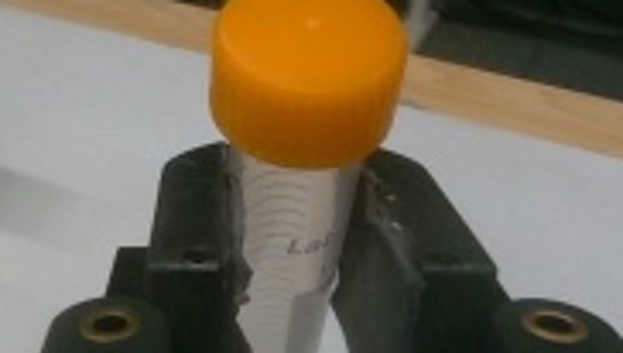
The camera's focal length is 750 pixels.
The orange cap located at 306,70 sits 6.1 cm from the camera.
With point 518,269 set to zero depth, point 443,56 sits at 142.8 cm.
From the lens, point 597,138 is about 48.2 cm away.
